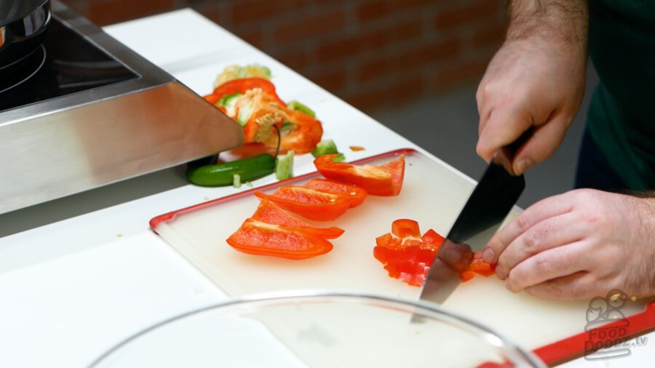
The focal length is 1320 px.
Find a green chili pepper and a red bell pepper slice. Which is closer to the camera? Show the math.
Green chili pepper: pixel (234, 169), depth ≈ 131.4 cm
Red bell pepper slice: pixel (277, 241), depth ≈ 117.8 cm
Depths: 117.8 < 131.4
Answer: red bell pepper slice
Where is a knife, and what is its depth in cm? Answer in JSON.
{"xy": [475, 222], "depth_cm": 116.6}
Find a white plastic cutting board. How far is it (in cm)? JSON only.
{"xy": [357, 257], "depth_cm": 119.1}
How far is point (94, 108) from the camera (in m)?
1.23
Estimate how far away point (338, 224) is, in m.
1.24
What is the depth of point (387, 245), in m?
1.19
